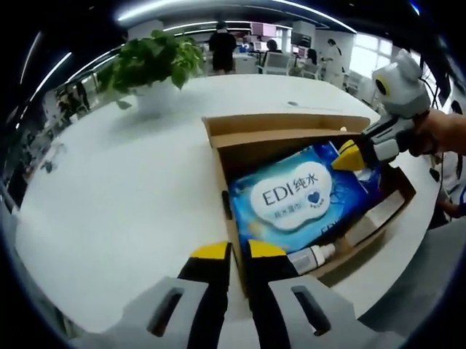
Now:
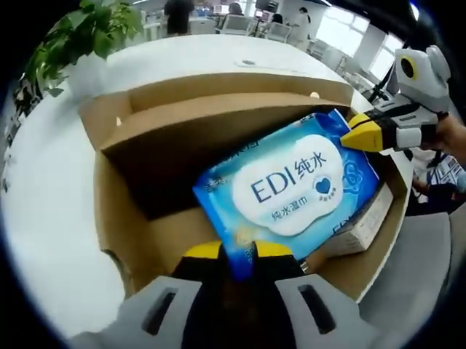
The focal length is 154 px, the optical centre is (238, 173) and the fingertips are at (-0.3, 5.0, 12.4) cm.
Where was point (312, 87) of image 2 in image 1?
[340, 123]
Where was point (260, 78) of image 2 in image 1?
[302, 117]
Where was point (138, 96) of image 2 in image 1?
[215, 124]
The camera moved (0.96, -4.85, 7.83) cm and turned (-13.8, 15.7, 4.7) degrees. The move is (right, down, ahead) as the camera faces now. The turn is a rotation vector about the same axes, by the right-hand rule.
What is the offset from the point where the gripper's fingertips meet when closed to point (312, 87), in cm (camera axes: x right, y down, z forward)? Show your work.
Match in image 1: (340, 123)
Lens distortion: too large to triangulate
Depth by eye ≈ 22.5 cm
Right of the camera ≈ 13.5 cm
Down from the camera ≈ -15.7 cm
Offset = (right, down, depth) − fingertips = (13.5, -15.7, 22.5) − (-0.3, 5.0, 12.4) = (13.8, -20.7, 10.1) cm
Would closing now pinch that exact spot? no
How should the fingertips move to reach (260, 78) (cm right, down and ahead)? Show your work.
Match in image 1: (302, 117)
Lens distortion: too large to triangulate
Depth by eye ≈ 24.4 cm
Right of the camera ≈ 4.0 cm
Down from the camera ≈ -17.7 cm
Offset = (right, down, depth) − fingertips = (4.0, -17.7, 24.4) − (-0.3, 5.0, 12.4) = (4.3, -22.7, 12.0) cm
Would closing now pinch that exact spot? no
